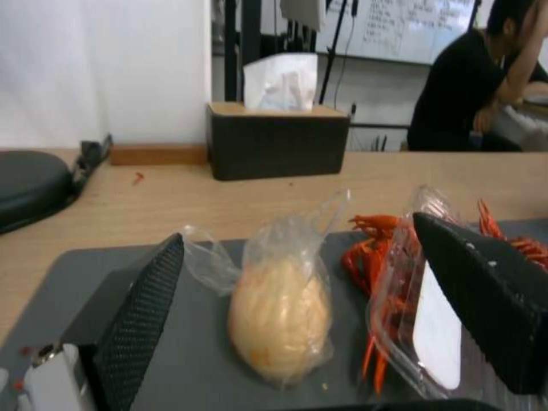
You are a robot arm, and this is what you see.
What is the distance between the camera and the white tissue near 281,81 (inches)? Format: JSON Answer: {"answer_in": 18.2}
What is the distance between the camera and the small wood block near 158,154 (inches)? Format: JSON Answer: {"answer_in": 18.0}
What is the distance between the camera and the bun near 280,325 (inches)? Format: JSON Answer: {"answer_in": 7.2}
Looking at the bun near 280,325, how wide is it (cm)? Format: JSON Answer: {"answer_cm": 7.4}
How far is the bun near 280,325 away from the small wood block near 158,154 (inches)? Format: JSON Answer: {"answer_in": 14.2}
